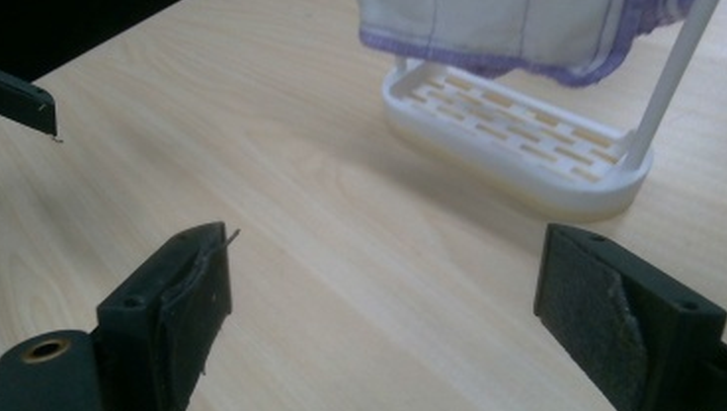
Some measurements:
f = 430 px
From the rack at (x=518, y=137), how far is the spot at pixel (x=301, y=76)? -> 19 cm or so.
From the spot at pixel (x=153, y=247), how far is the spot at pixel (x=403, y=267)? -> 16 cm or so.
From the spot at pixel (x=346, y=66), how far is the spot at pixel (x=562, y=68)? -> 21 cm or so.
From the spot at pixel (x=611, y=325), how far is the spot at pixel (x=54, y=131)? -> 28 cm or so.
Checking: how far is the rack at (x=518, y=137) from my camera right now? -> 26 cm.
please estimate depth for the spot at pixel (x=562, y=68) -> Its depth is about 19 cm.
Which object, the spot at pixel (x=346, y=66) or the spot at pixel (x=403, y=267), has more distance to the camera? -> That's the spot at pixel (x=346, y=66).
